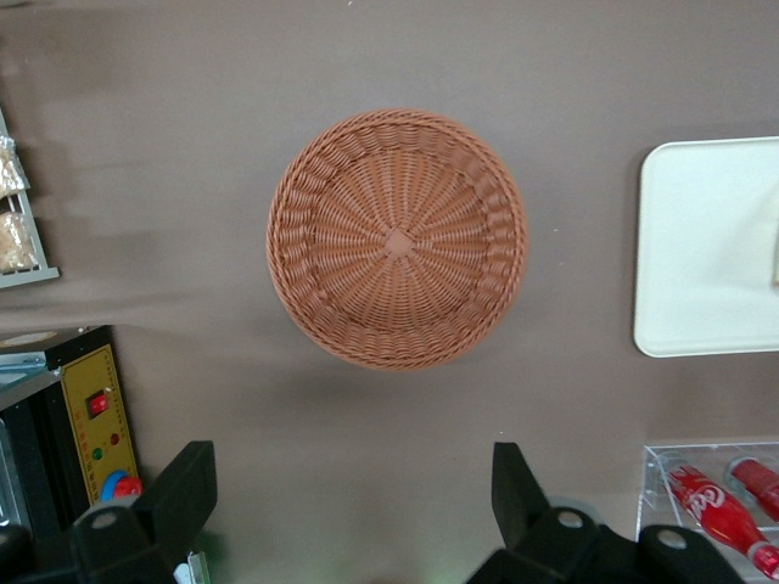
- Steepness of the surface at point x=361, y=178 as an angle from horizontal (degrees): 1
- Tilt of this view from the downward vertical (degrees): 10
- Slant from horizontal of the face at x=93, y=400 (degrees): 89
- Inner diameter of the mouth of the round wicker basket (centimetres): 27.4
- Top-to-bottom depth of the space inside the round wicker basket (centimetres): 4.3
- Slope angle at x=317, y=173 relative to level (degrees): 53
